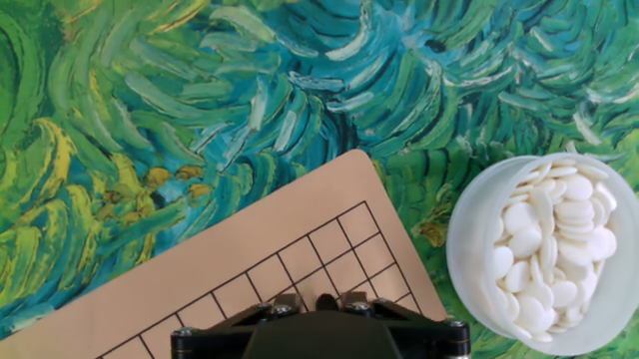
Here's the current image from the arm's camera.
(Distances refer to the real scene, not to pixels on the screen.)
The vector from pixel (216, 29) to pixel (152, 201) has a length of 0.111 m.
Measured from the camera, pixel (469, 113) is 0.330 m away.
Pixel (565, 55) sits 0.357 m from the camera.
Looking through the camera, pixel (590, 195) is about 0.296 m away.
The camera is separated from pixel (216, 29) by 0.275 m.
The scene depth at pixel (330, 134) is 0.297 m.
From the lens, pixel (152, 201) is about 0.263 m away.
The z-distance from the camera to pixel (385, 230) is 0.307 m.
